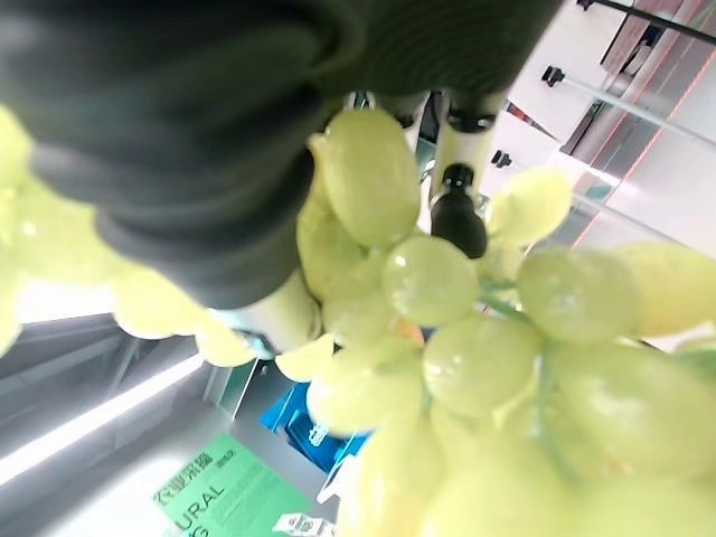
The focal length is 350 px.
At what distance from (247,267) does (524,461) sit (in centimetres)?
7.6

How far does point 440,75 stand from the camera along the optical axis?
75mm

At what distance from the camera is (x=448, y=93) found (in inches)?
4.15

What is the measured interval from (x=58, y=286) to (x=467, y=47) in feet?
0.344

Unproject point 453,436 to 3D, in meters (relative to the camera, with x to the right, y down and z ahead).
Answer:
(0.029, 0.039, 0.091)

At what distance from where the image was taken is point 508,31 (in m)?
0.066

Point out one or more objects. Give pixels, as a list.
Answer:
- grapes (470, 358)

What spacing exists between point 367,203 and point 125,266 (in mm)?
63

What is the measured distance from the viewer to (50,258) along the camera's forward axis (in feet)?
0.266

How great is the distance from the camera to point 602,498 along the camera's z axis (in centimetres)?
7.4

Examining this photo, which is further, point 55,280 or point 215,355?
point 215,355

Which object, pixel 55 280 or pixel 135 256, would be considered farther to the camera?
pixel 55 280

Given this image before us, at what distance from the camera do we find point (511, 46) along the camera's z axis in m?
0.070

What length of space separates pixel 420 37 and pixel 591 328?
69 millimetres

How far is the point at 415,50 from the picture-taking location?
0.220ft

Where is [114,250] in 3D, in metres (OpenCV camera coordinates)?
(-0.039, -0.006, 0.060)

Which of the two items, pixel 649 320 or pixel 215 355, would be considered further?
pixel 215 355

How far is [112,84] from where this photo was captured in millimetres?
40
